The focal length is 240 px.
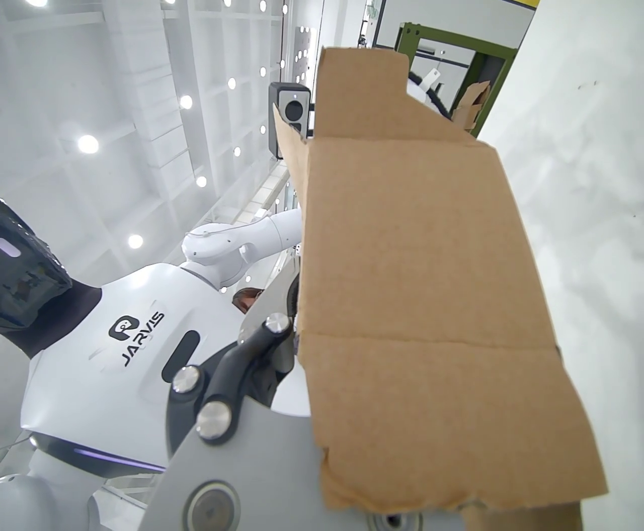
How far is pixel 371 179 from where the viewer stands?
0.293 ft

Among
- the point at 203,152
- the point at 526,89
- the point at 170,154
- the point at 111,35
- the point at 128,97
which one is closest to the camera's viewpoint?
the point at 526,89

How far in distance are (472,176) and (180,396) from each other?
12.4 centimetres

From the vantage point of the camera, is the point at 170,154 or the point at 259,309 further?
the point at 170,154

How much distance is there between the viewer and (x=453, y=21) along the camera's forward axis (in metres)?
1.097

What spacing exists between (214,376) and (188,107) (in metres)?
5.767

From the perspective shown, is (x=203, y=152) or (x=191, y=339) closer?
(x=191, y=339)

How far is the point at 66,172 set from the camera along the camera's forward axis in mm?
3238

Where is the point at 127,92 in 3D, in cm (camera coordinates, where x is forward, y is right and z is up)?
(363.4, -293.2, 260.0)

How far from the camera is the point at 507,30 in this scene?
103.4 centimetres

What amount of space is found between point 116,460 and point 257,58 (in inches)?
291.99

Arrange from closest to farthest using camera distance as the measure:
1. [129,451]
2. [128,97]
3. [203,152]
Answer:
[129,451] < [128,97] < [203,152]

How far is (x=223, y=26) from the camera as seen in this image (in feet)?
14.769

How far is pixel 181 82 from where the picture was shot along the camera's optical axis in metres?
4.307

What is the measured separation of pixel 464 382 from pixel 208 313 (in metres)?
0.368

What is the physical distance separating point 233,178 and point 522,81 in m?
6.343

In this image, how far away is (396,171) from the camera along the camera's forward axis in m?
0.091

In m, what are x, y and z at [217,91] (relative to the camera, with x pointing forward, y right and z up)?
(4.870, -1.948, 3.406)

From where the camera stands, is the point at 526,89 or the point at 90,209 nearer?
the point at 526,89

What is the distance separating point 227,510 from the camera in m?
0.045

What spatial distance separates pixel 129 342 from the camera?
285 mm

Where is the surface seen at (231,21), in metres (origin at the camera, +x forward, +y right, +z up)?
(4.634, -1.610, 4.795)

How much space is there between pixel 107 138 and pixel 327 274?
515.1cm
